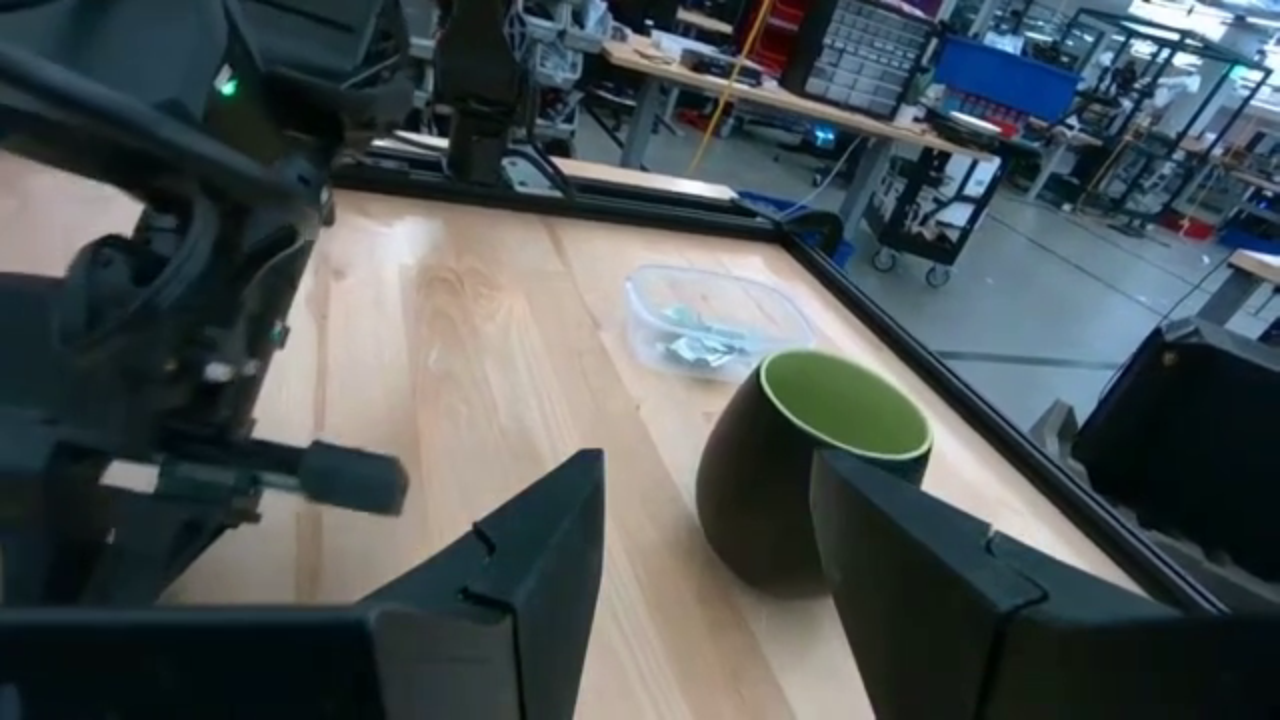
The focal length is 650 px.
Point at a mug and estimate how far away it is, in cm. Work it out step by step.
Position in the image: (811, 403)
Edge pixels: (721, 556), (879, 378)
Apparent size = √((879 - 721)² + (556 - 378)²) = 238 px
Real size ≈ 12.0 cm
Depth = focal length · real size / apparent size = 650 · 12.0 / 238 = 32.8 cm
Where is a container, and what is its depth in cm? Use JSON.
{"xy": [717, 329], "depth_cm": 49.6}
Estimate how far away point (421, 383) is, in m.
0.390
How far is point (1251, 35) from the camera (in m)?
4.234
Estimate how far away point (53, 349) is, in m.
0.169
